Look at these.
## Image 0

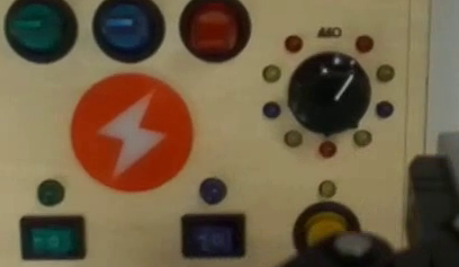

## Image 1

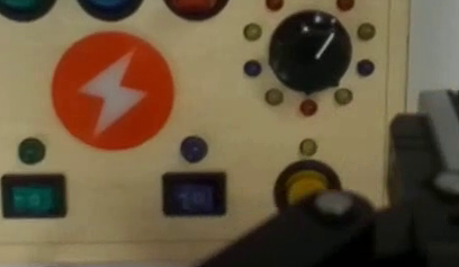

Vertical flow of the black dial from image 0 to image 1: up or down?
up
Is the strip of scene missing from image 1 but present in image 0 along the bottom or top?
top
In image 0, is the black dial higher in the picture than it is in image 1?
no
